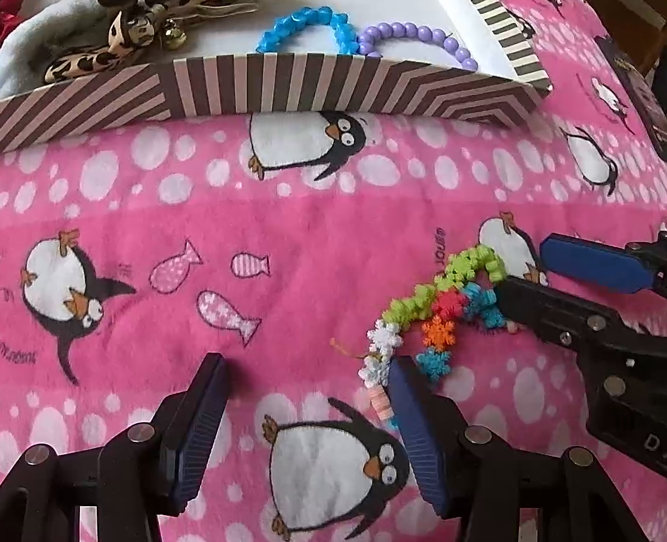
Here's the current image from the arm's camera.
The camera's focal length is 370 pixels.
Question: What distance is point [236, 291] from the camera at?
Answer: Around 0.126 m.

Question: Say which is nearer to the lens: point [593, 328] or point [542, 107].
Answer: Point [593, 328].

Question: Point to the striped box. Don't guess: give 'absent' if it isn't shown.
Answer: [312, 90]

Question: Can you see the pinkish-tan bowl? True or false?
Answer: False.

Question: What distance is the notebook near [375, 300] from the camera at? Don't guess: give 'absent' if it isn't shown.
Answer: absent

